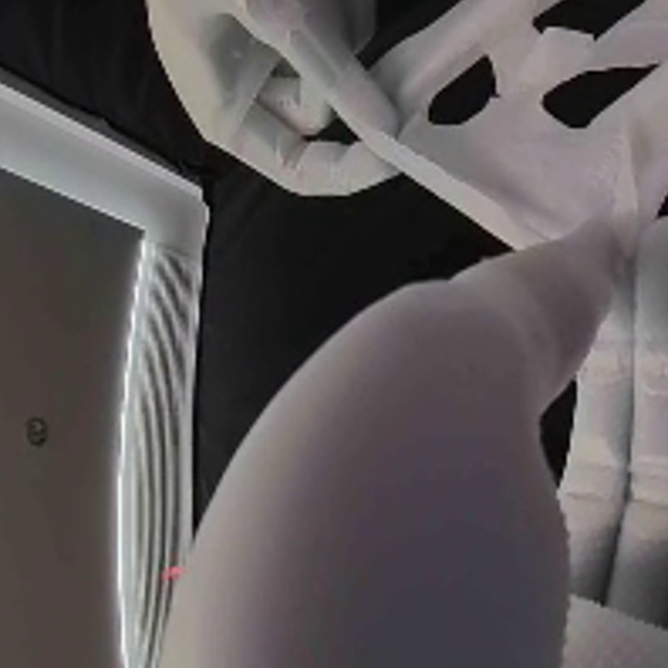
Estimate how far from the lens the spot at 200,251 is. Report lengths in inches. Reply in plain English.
The camera sees the spot at 200,251 at a depth of 65.6 inches.

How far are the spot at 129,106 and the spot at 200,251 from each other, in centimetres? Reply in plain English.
The vector from the spot at 129,106 to the spot at 200,251 has a length of 47.3 centimetres.

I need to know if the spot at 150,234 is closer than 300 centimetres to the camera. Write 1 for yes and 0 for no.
1

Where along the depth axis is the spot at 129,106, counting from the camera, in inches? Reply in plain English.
In this image, the depth of the spot at 129,106 is roughly 59.1 inches.

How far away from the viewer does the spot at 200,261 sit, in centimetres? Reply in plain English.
The depth of the spot at 200,261 is 165.1 centimetres.

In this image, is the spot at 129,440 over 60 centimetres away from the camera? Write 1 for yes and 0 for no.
1

